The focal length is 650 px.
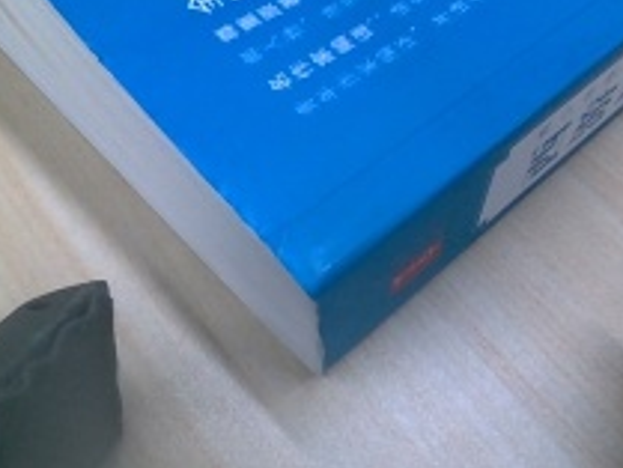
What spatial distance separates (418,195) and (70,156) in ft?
0.25

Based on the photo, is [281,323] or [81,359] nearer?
[81,359]

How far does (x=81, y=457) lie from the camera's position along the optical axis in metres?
0.08

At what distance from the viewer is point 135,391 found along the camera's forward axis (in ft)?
0.34

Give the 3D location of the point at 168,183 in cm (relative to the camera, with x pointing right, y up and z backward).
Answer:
(-2.2, 0.8, -10.1)

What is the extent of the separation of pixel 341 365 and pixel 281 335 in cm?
1.1

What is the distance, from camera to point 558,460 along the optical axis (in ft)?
0.31

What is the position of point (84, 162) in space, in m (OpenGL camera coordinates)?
(-0.044, 0.014, -0.129)

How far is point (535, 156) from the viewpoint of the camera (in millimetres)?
105

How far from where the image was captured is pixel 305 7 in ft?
0.33

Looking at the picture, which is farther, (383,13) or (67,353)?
(383,13)

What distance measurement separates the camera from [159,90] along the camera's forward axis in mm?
90

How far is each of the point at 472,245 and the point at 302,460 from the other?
1.90 inches

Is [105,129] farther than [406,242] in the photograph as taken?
Yes

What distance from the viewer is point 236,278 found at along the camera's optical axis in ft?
0.34

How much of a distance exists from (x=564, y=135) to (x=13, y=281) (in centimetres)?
9.8

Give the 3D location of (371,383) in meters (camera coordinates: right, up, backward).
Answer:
(0.010, -0.024, -0.103)

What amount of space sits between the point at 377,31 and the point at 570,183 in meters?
0.05

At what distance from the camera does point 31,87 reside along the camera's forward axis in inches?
5.50

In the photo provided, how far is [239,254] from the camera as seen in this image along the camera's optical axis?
9.3 cm
